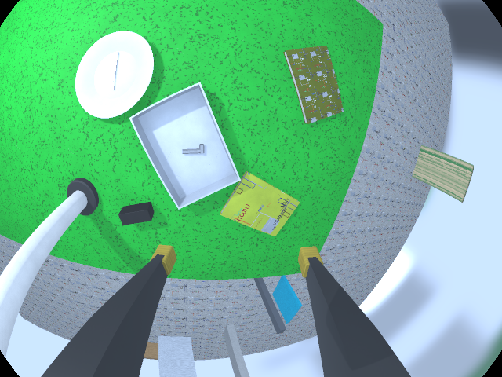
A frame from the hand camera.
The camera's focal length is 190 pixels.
Operator: The driver bit, left or right of the fingertips, and how much?
A. left: 0.253 m B. right: 0.253 m
Robot: A.
Operator: Say the move that gets the fingers lined up with the book at (314, 82).
A. right: 0.154 m, then up: 0.159 m B. left: 0.154 m, then up: 0.159 m C. right: 0.154 m, then down: 0.159 m D. left: 0.154 m, then down: 0.159 m
Robot: A.
Operator: Please estimate how far the hex key lies ahead of the gripper tips along its pointing axis.
A. 0.271 m B. 0.506 m C. 0.145 m
Robot: A.
